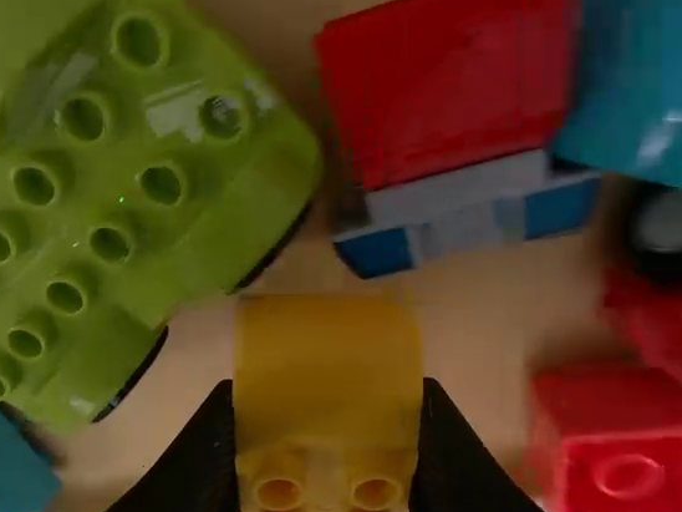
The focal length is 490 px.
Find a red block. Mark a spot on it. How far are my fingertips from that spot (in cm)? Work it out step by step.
Where the fingertips would meet: at (316, 409), depth ≈ 9.5 cm
Red block: at (446, 77), depth ≈ 7.2 cm
Forward = object depth - fingertip depth = 7.2 - 9.5 = -2.3 cm
Right of the fingertips ≈ 1.9 cm
Down from the fingertips ≈ -5.7 cm
Total distance = √(forward² + right² + down²) = √((-2.3)² + 1.9² + (-5.7)²) = 6.4 cm
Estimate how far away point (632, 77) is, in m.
0.072
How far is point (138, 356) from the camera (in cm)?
9.8
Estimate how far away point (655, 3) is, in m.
0.069
